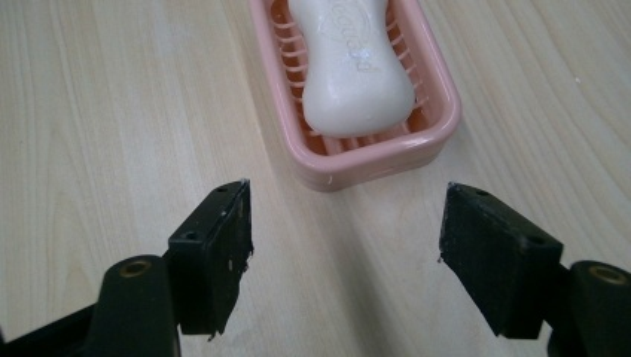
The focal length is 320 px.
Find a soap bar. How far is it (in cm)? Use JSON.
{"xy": [357, 94], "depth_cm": 13.8}
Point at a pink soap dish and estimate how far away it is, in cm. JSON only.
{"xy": [335, 162], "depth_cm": 14.6}
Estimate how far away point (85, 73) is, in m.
0.205
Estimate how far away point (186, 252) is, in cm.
6.7
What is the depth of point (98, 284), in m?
0.169
